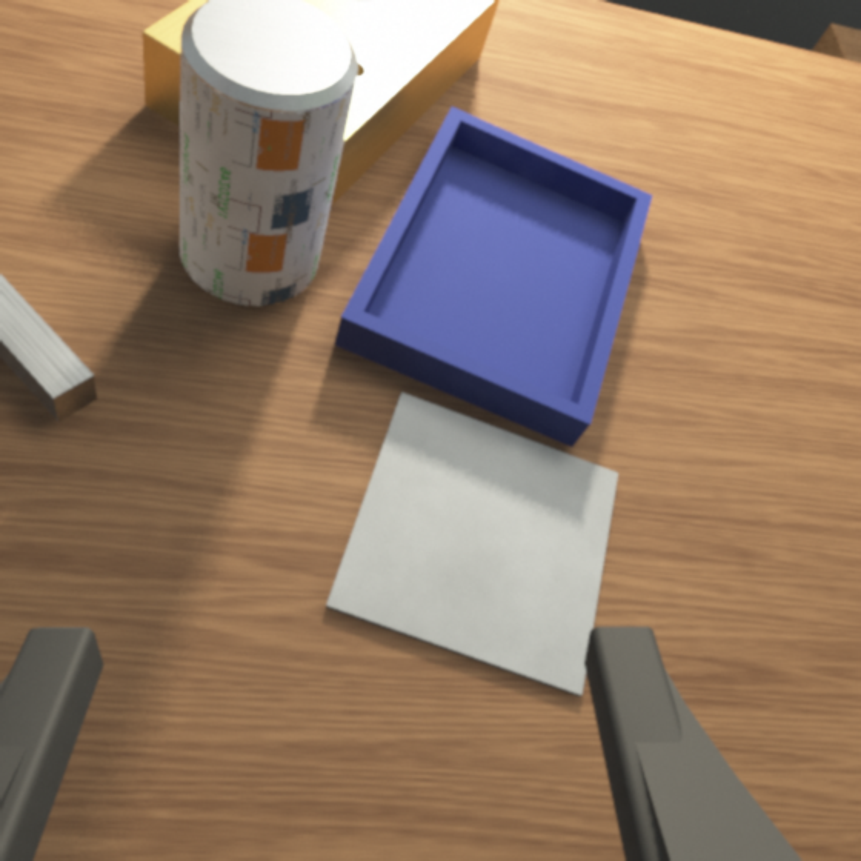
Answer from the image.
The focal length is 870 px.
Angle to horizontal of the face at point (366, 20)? 0 deg
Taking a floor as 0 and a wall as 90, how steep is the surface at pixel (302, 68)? 0 deg
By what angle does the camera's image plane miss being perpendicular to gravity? 34 deg
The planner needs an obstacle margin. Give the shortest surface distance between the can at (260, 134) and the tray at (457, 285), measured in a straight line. 23 mm
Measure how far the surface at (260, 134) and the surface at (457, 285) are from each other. 151 mm
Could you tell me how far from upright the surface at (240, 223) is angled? 0 deg
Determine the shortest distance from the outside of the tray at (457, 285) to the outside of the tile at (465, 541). 7 mm
